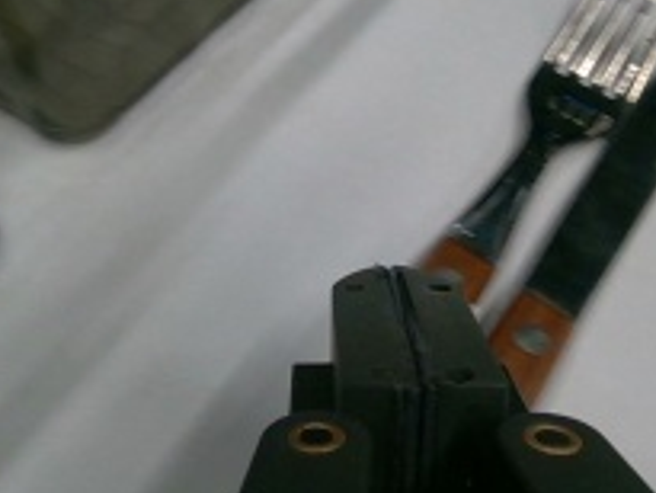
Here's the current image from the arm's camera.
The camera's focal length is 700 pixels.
[request] which is nearer, the fork at column 616, row 30 or the spot at pixel column 113, row 161
[reply] spot at pixel column 113, row 161
[request] Work out how far the spot at pixel column 571, row 481 is from the camera's viewpoint. (Unit: inches) Leave out the unit.
[reply] 2.4
[request] How much extra distance from the camera does the spot at pixel column 574, row 14 have compared with the spot at pixel column 193, row 251? (Unit: inches) Leave out the unit.
[reply] 1.9
[request] How far away does the spot at pixel column 465, row 267 sit from the point where this was shot? (Unit: inches) Leave out the unit.
[reply] 5.2
[request] How big is the depth gap between the spot at pixel column 510, row 49 and the spot at pixel column 33, row 107? (Unit: inches) Leave out the unit.
[reply] 1.3
